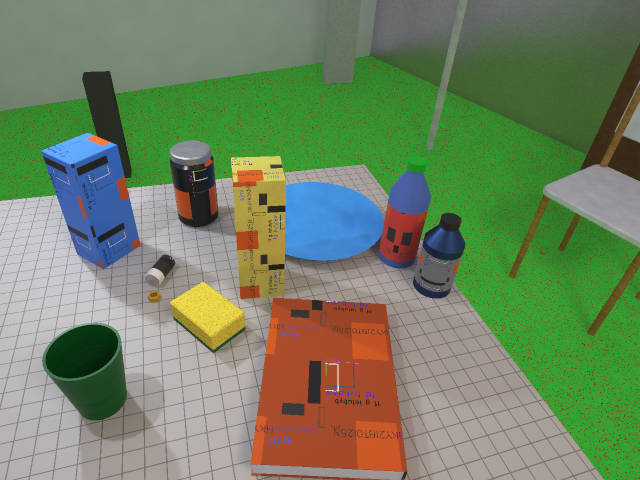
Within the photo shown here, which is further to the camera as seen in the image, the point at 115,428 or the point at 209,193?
the point at 209,193

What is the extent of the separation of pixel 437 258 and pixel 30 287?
0.620 metres

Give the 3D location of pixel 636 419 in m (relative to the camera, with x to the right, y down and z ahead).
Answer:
(1.050, 0.596, 1.514)

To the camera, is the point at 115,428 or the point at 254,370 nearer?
the point at 115,428

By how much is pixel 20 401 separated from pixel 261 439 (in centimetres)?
30.1

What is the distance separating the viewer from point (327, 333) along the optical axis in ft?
2.062

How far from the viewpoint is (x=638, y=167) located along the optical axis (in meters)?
2.225

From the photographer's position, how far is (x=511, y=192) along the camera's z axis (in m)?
2.620

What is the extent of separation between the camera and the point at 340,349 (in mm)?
608

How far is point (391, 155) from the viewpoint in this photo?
113.66 inches

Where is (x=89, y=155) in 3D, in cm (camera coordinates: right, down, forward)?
(-32.4, -11.9, 64.1)

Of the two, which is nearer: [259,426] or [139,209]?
[259,426]

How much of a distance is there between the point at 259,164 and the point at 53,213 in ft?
1.563

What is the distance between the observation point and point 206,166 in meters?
0.773

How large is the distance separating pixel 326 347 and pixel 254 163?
10.44 inches

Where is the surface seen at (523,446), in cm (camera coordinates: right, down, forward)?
(24.3, 24.7, 54.5)

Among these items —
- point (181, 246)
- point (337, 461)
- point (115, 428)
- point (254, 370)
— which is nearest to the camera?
point (337, 461)

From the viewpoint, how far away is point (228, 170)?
2.617 m

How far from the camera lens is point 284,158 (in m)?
2.770

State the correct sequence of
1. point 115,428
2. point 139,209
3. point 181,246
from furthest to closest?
1. point 139,209
2. point 181,246
3. point 115,428

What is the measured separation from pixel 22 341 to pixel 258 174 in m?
0.393

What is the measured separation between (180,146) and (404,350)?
497mm

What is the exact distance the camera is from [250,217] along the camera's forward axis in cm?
61.3
